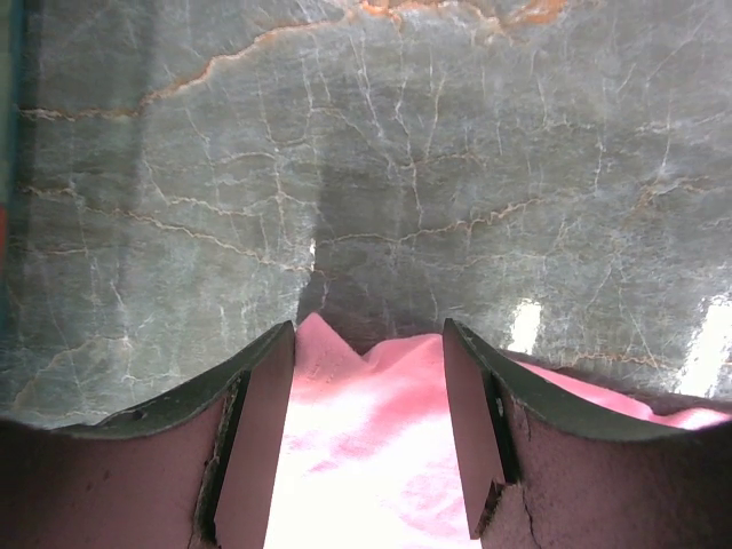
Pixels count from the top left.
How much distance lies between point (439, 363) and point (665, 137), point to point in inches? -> ~4.0 inches
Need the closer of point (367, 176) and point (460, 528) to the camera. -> Point (367, 176)
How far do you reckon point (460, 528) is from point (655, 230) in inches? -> ~5.1 inches
